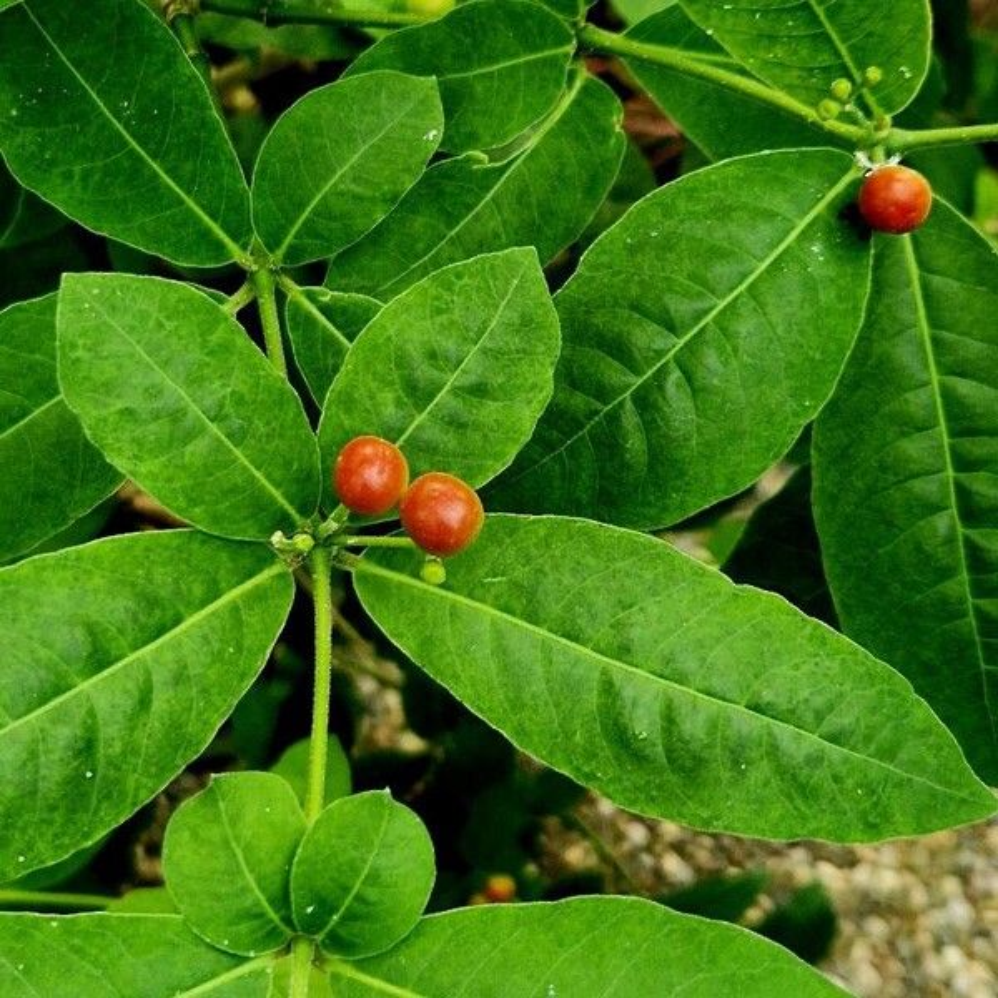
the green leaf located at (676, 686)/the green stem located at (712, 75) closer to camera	the green leaf
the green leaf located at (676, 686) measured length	0.06 metres
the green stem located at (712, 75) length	0.03 metres
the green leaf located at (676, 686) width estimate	0.02 metres
